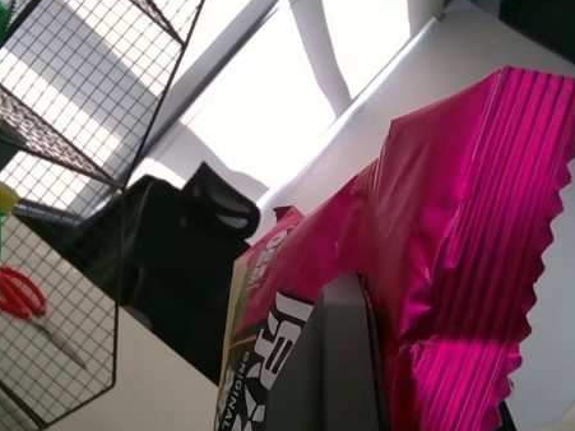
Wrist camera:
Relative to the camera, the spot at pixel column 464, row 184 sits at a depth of 7.3 cm.
